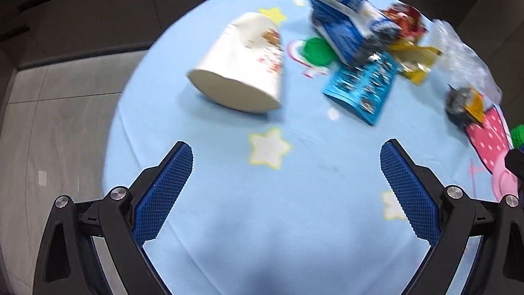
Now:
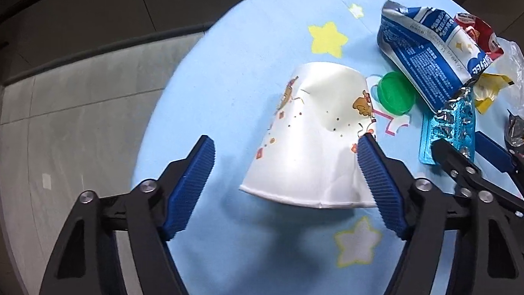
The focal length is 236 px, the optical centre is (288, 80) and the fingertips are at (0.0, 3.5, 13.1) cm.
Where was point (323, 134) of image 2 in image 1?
[240, 47]
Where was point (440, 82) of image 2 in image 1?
[349, 40]
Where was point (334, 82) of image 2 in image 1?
[252, 21]
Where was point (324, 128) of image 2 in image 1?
[241, 44]
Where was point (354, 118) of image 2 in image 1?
[263, 44]
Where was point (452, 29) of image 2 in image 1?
[362, 4]
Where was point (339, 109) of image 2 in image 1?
[253, 36]
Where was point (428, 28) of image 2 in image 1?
[345, 6]
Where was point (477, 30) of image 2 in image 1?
[412, 17]
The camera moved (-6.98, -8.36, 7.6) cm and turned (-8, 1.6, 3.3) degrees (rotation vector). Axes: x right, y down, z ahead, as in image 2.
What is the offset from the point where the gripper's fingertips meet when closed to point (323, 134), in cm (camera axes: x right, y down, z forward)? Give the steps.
In image 1: (240, 47)
Lens distortion: small
Without the rotation = (240, 47) rotated by (8, -1.6, -3.3) degrees = (229, 15)
Disparity in y = 15 - 134 = -119 px
Pixels from centre = 15 - 80 = -65 px
Depth = (focal length × move down - pixels from centre × move ahead) / disparity = (236 × (-8.36) - (-65) × 7.6) / (-119) = (-1972.96 - (-494)) / (-119) = -1478.96 / (-119) = 12.4 cm
Right of the camera = (x - centre x) × depth / focal length = (323 - 288) × 12.4 / 236 = 1.8 cm
Down from the camera = (y - centre y) × depth / focal length = (134 - 80) × 12.4 / 236 = 2.8 cm
Offset = (right, down, depth) - fingertips = (1.8, 2.8, 12.4) - (0.0, 3.5, 13.1) = (1.8, -0.7, -0.7) cm
Between the fingers? yes
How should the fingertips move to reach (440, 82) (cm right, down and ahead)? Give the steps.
In image 1: (349, 40)
Lens distortion: too large to triangulate
Depth ≈ 16.3 cm
Right of the camera ≈ 12.4 cm
Down from the camera ≈ 0.2 cm
Offset = (right, down, depth) - fingertips = (12.4, 0.2, 16.3) - (0.0, 3.5, 13.1) = (12.4, -3.3, 3.2) cm
Between the fingers? no
